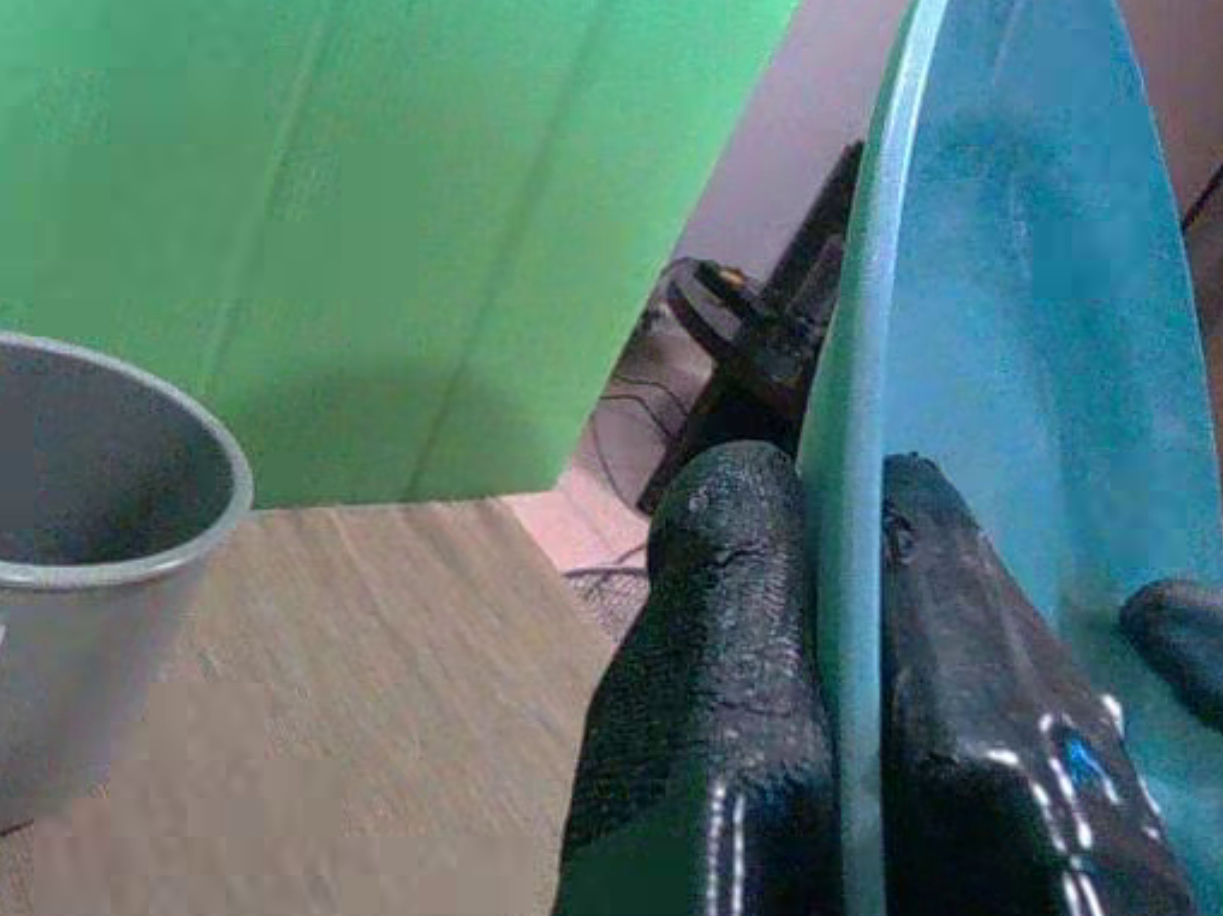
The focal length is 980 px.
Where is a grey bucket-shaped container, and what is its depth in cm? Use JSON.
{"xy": [44, 655], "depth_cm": 20.5}
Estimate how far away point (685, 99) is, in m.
0.39
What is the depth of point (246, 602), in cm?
33.4
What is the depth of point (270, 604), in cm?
33.9
